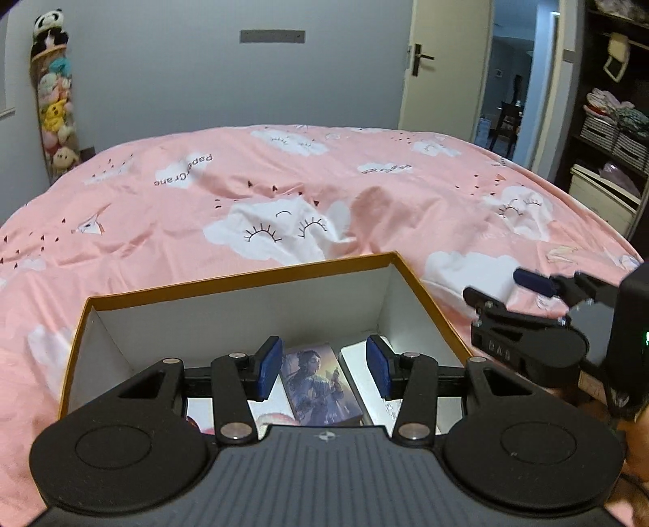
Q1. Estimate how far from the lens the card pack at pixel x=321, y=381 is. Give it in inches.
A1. 10.7

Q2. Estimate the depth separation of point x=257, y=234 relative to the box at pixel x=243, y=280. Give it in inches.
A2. 8.4

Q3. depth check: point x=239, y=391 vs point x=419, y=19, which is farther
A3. point x=419, y=19

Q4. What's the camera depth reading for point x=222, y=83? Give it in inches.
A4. 62.9

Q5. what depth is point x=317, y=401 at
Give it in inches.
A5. 10.1

